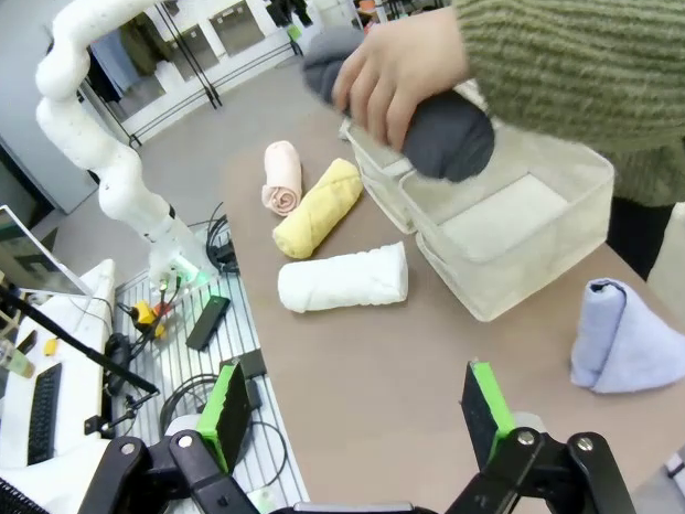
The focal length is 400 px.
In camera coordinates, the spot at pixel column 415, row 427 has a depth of 0.508 m.
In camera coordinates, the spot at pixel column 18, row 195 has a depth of 3.404 m.
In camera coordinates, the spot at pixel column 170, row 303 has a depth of 1.011 m.
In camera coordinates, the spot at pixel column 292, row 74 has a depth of 3.658 m.
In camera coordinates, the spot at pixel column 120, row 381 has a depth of 0.904 m.
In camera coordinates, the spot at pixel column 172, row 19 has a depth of 3.165 m.
